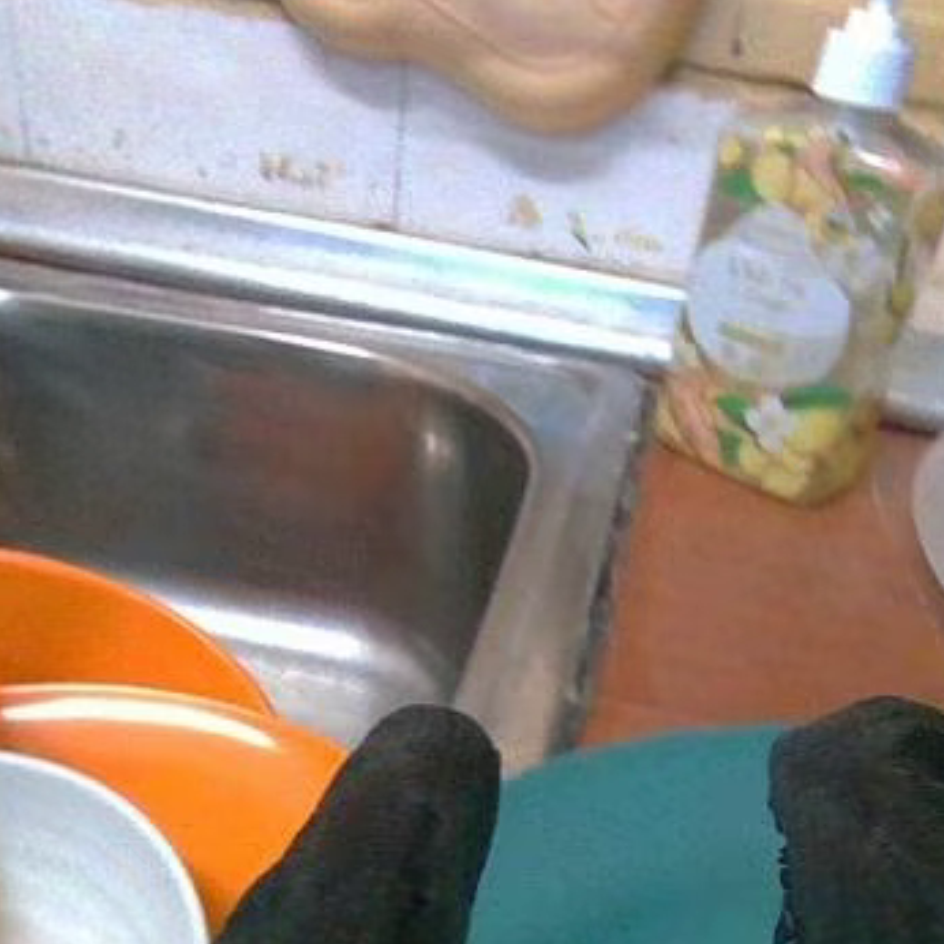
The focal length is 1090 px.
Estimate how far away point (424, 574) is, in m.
0.465
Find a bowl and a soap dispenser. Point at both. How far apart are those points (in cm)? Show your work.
Bowl: pixel (61, 920), depth ≈ 32.5 cm
Soap dispenser: pixel (830, 197), depth ≈ 35.2 cm
Gap across the image ≈ 32.8 cm
Depth gap = 35.2 - 32.5 = 2.7 cm
Total distance = √(gap across the image² + depth gap²) = √(32.8² + 2.7²) = 32.9 cm
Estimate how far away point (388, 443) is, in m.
0.461
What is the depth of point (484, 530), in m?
0.416
